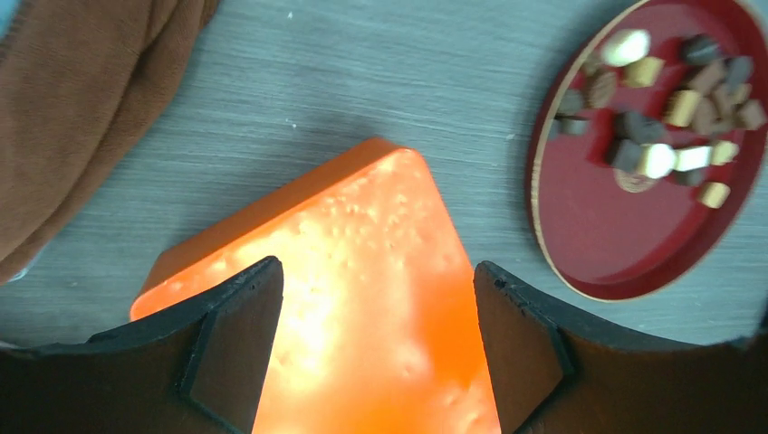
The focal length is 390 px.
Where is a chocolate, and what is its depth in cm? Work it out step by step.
Position in the image: (699, 49)
Opposite edges: (693, 37), (705, 64)
Size in the image = √((705 − 693)² + (64 − 37)²) = 30 px
Physical size ≈ 2.6 cm
Distance = focal length × physical size / size in the image = 390 × 2.6 / 30 = 33.8 cm
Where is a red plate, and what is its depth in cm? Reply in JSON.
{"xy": [625, 230], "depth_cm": 41.8}
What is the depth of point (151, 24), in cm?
21.1
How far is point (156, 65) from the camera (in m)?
0.219
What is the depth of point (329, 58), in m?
0.276
